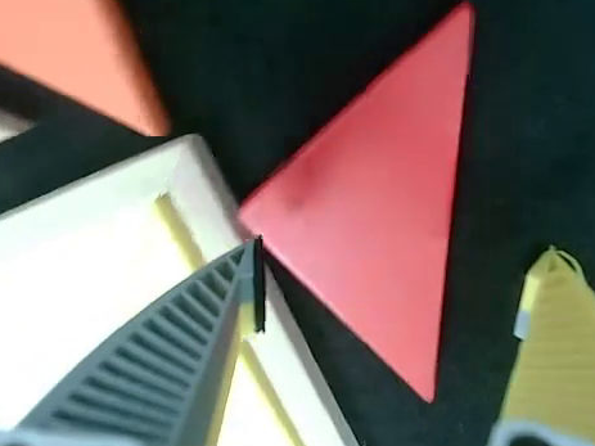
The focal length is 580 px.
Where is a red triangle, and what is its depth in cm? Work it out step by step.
Position in the image: (354, 215)
Endpoints: (264, 182), (451, 202)
Span in pixels = sqrt((451 - 264)^2 + (202 - 182)^2) = 188 px
Actual span ≈ 4.4 cm
Depth = focal length * actual span / span in pixels = 580 * 4.4 / 188 = 13.6 cm
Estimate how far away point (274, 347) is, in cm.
15.3
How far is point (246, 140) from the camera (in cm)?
14.0
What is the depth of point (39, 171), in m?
0.151
